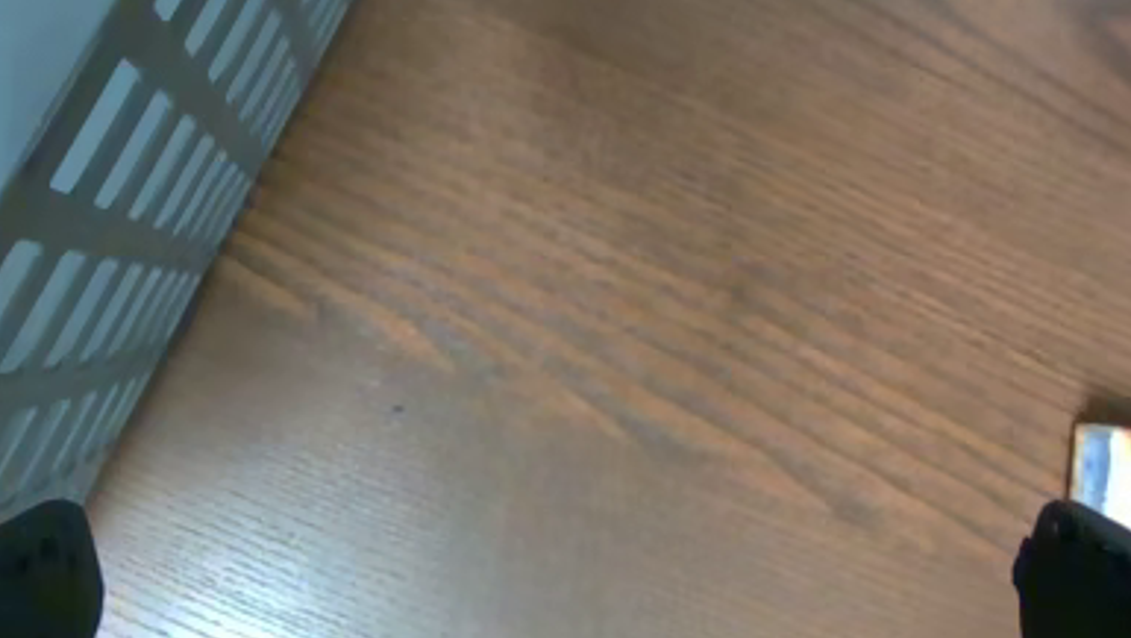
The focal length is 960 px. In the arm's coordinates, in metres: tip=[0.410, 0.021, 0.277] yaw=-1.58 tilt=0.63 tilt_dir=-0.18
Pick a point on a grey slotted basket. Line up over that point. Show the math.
Grey slotted basket: pixel (19, 383)
Spot straight below the gripper: (460, 427)
Error right in the image ≈ -0.096 m
Error up in the image ≈ 0.016 m
Image right, in the arm's axes = (cos(yaw), sin(yaw)) = (cos(-1.58), sin(-1.58)) = (-0.009, -1.000)
Image up, in the arm's axes = (-sin(yaw), cos(yaw)) = (1.000, -0.009)
Move = error right · image right + error up · image up = -0.096 · (-0.009, -1.000) + 0.016 · (1.000, -0.009) = (0.017, 0.096) m
Target = tip + move = (0.410, 0.021) + (0.017, 0.096) = (0.427, 0.117) m
Length of the move = √(0.017² + 0.096²) = 0.097 m
Lined up to begin with (within 0.02 m)? 0.097 ≥ 0.02, so no
